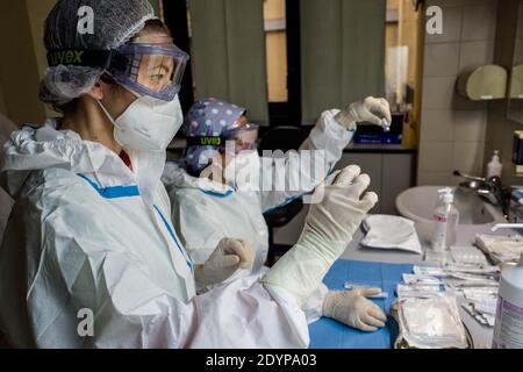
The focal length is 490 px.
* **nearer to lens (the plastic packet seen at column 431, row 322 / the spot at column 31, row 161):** the spot at column 31, row 161
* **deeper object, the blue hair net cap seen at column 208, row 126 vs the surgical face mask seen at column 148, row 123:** the blue hair net cap
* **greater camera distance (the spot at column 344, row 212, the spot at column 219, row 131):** the spot at column 219, row 131
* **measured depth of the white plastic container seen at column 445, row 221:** 114.3 cm
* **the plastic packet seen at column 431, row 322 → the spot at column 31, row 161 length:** 70.6 cm
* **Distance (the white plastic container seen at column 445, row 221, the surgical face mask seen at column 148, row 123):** 72.6 cm
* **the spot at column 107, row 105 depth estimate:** 79.9 cm
